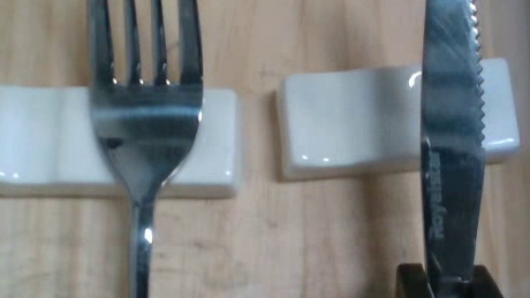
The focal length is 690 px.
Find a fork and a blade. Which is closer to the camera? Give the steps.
Fork: at (144, 122), depth ~ 21.0 cm
Blade: at (451, 65), depth ~ 17.4 cm
Depths: 17.4 < 21.0
Answer: blade
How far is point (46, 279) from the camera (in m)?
0.219
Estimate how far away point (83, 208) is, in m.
0.224
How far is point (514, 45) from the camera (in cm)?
24.7
